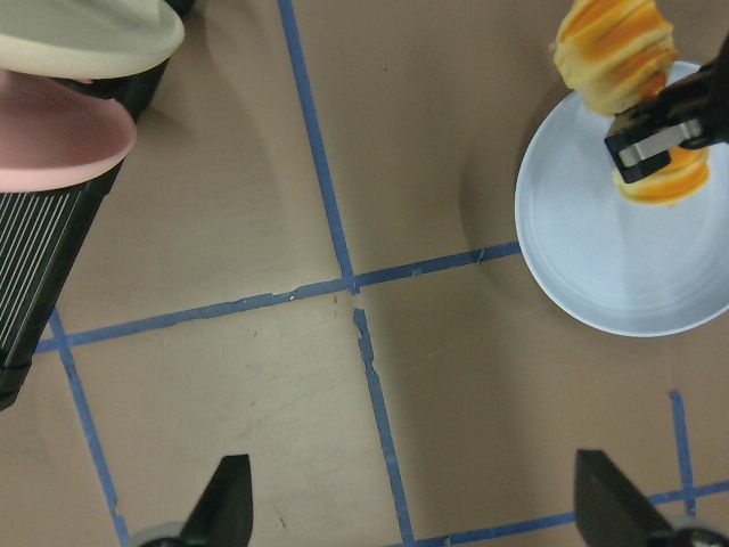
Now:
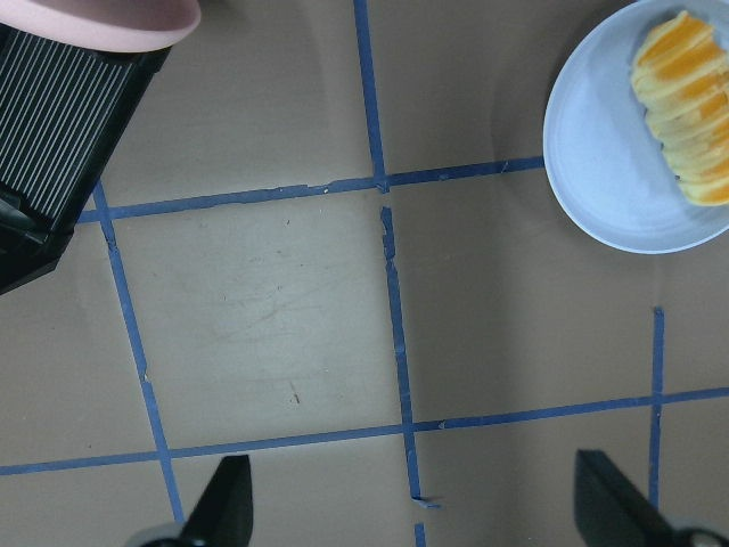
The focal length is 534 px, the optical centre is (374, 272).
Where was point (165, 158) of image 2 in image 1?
[121, 280]
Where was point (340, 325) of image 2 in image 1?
[321, 439]
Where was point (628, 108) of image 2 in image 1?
[605, 183]
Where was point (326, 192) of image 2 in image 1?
[292, 298]
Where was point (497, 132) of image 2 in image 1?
[467, 221]
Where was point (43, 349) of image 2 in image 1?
[8, 489]
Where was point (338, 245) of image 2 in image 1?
[311, 353]
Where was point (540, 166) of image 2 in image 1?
[517, 252]
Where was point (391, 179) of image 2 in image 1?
[360, 279]
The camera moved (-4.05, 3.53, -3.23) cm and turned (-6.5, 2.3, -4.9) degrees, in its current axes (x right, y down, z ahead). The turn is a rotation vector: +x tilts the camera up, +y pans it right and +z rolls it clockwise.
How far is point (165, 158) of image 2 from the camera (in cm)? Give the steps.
Same point in image 1: (121, 280)
Lens distortion: small
With the camera's turn undone = (121, 280) rotated by (6.5, -2.3, 4.9) degrees = (95, 196)
Parallax in x = 95 - 165 = -70 px
Pixels from centre = 95 - 374 = -279 px
Depth = (focal length * move right - pixels from centre * move ahead) / parallax = (534 * (-4.05) - (-279) * (-3.23)) / (-70) = (-2162.7 - 901.17) / (-70) = -3063.87 / (-70) = 43.8 cm
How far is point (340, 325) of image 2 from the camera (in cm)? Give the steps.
Same point in image 1: (321, 439)
Lens distortion: small
With the camera's turn undone = (321, 439) rotated by (6.5, -2.3, 4.9) degrees = (290, 369)
Parallax in x = 290 - 340 = -50 px
Pixels from centre = 290 - 374 = -84 px
Depth = (focal length * move right - pixels from centre * move ahead) / parallax = (534 * (-4.05) - (-84) * (-3.23)) / (-50) = (-2162.7 - 271.32) / (-50) = -2434.02 / (-50) = 48.7 cm
